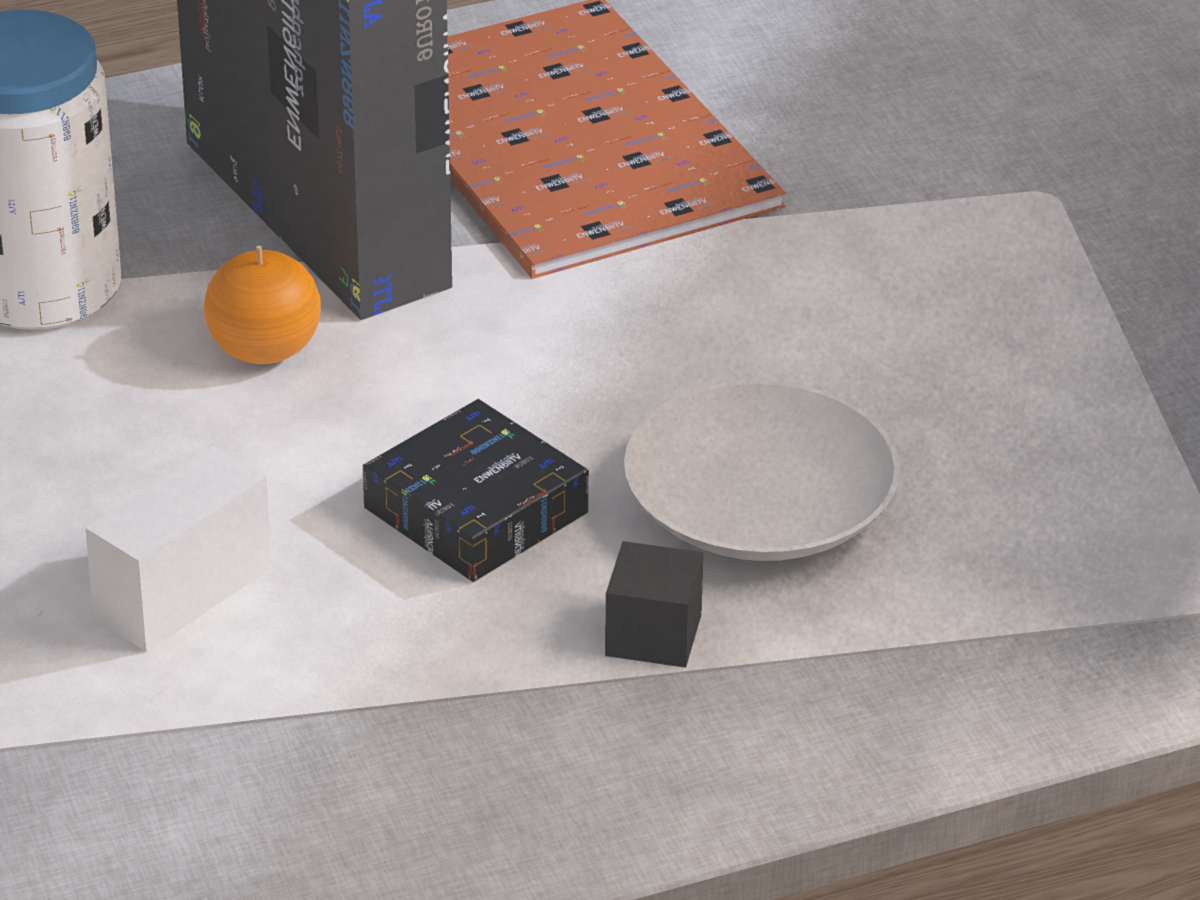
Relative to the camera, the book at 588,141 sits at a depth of 218 centimeters.
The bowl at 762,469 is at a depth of 196 centimeters.
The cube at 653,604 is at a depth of 183 centimeters.
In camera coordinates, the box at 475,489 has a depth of 191 centimeters.
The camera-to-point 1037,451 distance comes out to 198 centimeters.
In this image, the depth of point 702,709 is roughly 183 centimeters.
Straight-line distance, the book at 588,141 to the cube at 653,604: 43 centimeters.
